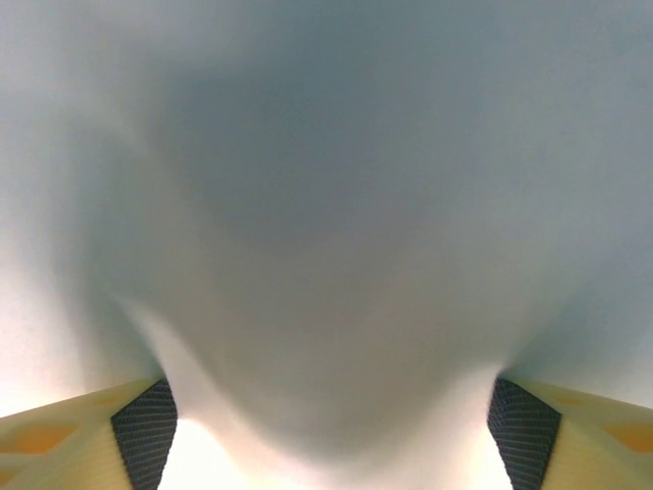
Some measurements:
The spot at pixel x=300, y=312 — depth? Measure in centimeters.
7.7cm
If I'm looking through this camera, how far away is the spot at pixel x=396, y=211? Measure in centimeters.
6.8cm
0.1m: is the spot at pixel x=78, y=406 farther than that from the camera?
no
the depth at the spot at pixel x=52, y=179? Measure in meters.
0.066m
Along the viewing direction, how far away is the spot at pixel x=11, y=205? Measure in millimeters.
68mm
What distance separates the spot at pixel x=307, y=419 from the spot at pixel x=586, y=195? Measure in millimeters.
72mm
